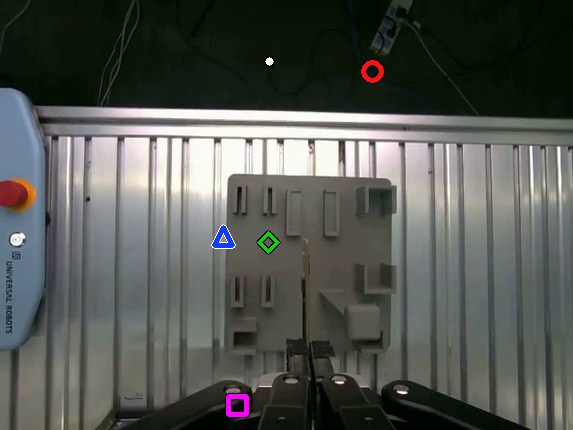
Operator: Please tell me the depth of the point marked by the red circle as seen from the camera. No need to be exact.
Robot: 53 inches.
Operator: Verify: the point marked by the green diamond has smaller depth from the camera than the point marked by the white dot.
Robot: Yes.
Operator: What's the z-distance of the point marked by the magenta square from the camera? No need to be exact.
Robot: 4 inches.
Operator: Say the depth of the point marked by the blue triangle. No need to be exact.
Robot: 17 inches.
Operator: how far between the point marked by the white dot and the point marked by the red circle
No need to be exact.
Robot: 15 inches.
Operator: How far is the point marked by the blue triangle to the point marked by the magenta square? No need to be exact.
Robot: 14 inches.
